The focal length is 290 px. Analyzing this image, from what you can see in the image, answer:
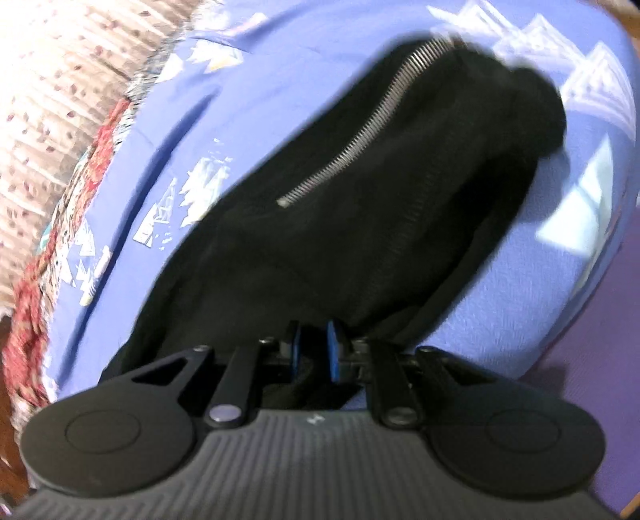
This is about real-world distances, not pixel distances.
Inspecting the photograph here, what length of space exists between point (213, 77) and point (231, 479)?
59.8cm

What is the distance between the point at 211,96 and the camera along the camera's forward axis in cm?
46.5

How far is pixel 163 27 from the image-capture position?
0.863m

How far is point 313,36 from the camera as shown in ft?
0.992

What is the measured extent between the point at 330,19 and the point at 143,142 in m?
0.435

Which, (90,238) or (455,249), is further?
(90,238)

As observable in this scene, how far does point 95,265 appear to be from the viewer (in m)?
0.556

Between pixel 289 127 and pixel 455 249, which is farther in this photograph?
pixel 289 127

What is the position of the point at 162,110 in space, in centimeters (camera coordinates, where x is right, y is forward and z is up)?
(-30.6, 49.8, 30.0)

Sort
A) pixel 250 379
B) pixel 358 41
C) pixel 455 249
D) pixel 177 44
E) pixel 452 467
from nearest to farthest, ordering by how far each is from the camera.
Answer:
1. pixel 452 467
2. pixel 250 379
3. pixel 455 249
4. pixel 358 41
5. pixel 177 44

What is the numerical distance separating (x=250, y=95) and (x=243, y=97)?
16mm

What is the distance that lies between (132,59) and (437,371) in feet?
4.759

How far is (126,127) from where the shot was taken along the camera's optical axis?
55.3 centimetres

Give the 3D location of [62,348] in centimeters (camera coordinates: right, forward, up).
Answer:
(-73.4, 61.8, -26.3)

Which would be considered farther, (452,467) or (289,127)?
(289,127)

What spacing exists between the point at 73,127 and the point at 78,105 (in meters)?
0.107

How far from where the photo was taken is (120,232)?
0.528 metres

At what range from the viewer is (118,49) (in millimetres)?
823

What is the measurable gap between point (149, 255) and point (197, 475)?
40.4cm

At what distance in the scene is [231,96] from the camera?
39.3 centimetres

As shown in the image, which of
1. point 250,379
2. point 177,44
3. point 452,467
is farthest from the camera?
point 177,44

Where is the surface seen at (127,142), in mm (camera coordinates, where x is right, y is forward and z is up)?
(-410, 535, 259)

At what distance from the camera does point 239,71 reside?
1.372 feet
